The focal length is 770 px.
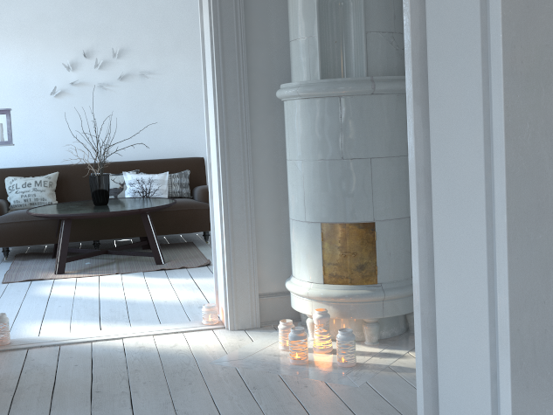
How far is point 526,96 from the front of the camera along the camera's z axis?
1257mm

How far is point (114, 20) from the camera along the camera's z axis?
7915mm

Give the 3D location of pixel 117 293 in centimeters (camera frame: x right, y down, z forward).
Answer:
(-113, 61, 548)

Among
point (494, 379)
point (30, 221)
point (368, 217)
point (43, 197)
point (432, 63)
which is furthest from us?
point (43, 197)

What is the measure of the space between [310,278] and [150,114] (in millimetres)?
4555

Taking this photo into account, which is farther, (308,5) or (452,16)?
(308,5)

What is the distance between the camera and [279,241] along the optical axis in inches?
174

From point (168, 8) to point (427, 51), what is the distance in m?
6.85

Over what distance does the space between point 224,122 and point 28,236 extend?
11.3ft

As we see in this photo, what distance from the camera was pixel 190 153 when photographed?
8233 mm

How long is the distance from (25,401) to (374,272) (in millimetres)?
1743

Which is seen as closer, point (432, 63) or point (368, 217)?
point (432, 63)

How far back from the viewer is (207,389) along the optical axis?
11.1 ft

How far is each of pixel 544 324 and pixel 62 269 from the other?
5474 millimetres

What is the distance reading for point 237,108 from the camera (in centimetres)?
424

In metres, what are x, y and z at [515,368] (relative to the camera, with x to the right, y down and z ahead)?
(0.39, 0.26, 1.30)

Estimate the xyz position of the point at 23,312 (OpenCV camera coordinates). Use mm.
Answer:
(-1654, 684, 5027)

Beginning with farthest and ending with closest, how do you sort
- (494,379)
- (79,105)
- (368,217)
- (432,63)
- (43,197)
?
(79,105), (43,197), (368,217), (432,63), (494,379)

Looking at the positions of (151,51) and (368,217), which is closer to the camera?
(368,217)

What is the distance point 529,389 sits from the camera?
1.31 m

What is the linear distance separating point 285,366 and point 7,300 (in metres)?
2.61

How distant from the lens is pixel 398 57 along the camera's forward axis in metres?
3.93

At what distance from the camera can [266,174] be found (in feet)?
14.3
